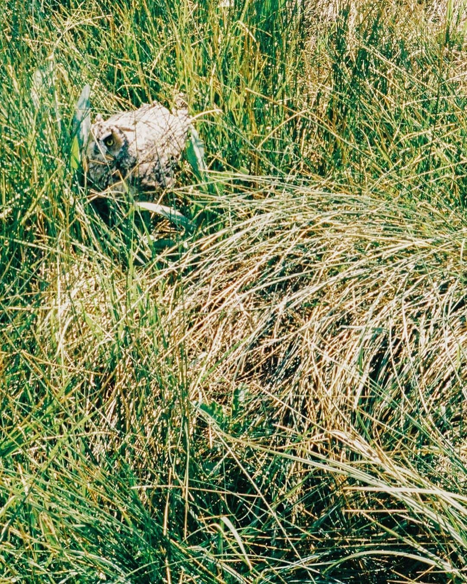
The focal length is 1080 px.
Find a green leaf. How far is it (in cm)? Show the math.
Position in the image: (196, 154)
Edges: (192, 127), (200, 179)
Size in the image = √((200 - 192)² + (179 - 127)²) = 53 px
True size ≈ 11.0 cm
Depth = focal length · true size / size in the image = 1080 · 11.0 / 53 = 224.2 cm
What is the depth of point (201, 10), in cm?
253.8
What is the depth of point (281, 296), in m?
2.08
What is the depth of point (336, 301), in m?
2.00
